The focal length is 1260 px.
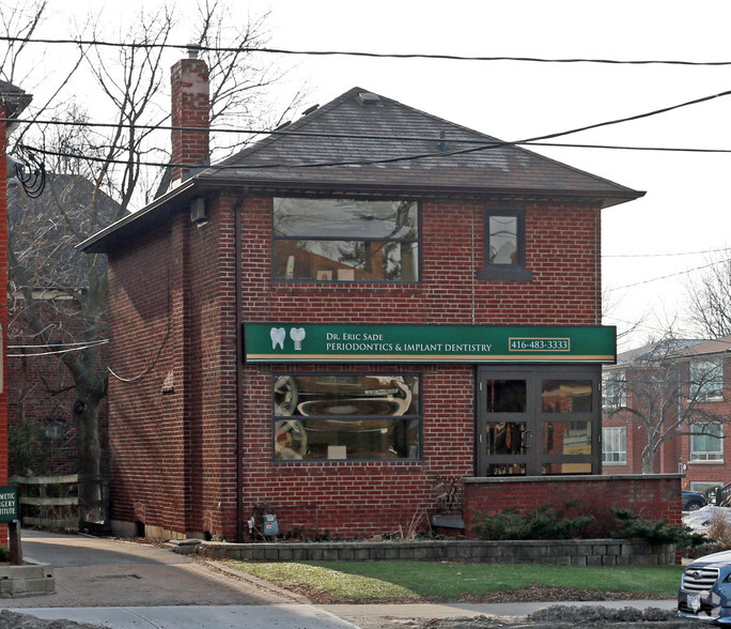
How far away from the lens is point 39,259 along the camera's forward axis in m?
31.4

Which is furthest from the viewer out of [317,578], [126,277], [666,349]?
[666,349]

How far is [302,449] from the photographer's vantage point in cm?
2072

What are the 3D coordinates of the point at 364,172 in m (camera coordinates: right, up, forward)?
(-0.01, 2.38, 21.12)

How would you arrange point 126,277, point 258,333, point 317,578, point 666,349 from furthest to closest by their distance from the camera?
point 666,349 → point 126,277 → point 258,333 → point 317,578

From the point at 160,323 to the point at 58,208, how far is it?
33.1 ft

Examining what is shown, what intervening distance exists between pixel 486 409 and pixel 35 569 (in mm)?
8800

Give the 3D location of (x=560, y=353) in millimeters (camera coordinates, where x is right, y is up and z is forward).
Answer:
(3354, -671, 21656)

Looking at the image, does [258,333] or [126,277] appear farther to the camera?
[126,277]

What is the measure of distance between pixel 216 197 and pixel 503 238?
5.08m

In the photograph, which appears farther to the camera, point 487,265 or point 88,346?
point 88,346

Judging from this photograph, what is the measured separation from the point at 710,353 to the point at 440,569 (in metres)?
44.7

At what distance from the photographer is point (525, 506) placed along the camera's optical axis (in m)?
20.4

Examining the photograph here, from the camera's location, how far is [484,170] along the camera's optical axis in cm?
2197

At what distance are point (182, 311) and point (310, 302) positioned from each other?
2.73 m

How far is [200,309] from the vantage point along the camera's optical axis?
71.4 feet

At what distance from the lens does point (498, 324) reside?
2147cm

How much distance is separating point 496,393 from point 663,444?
46.6 meters

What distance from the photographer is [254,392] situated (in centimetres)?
2052

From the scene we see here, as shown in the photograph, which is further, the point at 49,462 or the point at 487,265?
the point at 49,462

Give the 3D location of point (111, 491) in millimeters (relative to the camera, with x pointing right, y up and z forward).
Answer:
(-5357, -3733, 26578)

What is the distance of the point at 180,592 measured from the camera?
15719 millimetres

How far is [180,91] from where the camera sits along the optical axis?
2277 cm
